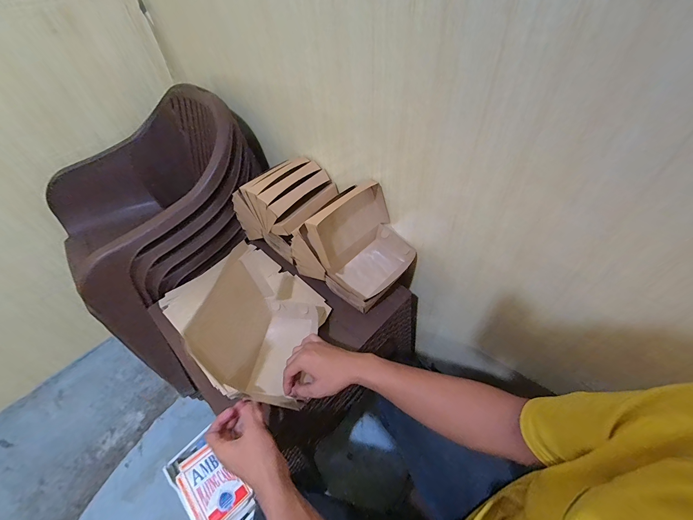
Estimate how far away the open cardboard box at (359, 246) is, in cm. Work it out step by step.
Endpoints: (336, 199), (386, 292)
Real size ≈ 22.4 cm
Size in pixels = √((386 - 336)² + (292 - 199)²) = 106 px
Focal length ≈ 290 px
Depth = focal length × real size / size in pixels = 290 × 22.4 / 106 = 61.3 cm
